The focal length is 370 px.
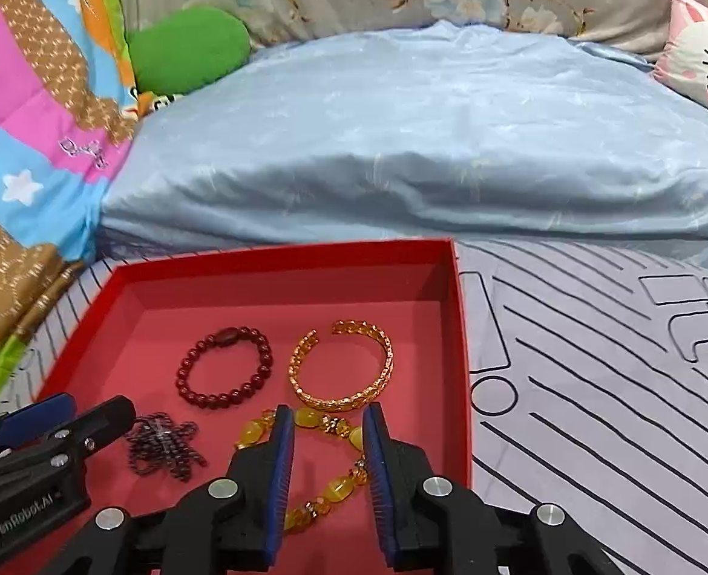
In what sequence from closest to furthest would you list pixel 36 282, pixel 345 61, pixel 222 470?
pixel 222 470 < pixel 36 282 < pixel 345 61

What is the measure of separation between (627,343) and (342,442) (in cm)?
18.1

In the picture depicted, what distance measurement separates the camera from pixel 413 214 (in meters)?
0.35

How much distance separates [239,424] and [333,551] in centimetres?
8.8

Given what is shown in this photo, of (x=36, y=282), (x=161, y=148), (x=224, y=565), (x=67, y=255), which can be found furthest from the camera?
(x=161, y=148)

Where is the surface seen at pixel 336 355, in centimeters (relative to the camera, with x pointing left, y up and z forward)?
(1.0, -3.9, 21.3)

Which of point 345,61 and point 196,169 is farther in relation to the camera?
point 345,61

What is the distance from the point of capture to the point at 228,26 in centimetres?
81.7

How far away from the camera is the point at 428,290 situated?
22.4 cm

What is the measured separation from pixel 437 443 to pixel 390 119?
342mm

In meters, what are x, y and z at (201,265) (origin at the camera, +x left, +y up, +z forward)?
(0.100, 0.016, 0.234)

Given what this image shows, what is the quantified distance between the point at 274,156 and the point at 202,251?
0.477 feet

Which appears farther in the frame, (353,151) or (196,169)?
(196,169)

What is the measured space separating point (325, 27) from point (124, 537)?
1142 mm

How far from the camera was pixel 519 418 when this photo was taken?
0.551 feet

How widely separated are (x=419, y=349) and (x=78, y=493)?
0.590 ft

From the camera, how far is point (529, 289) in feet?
0.75

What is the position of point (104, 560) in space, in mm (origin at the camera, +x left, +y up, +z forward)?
(46, -50, 44)

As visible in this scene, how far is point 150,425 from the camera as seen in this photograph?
7.21 inches

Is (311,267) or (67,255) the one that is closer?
(311,267)

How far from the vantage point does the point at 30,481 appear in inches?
2.74

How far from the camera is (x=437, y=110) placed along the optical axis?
39.2 cm

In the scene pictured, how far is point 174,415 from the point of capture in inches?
7.79
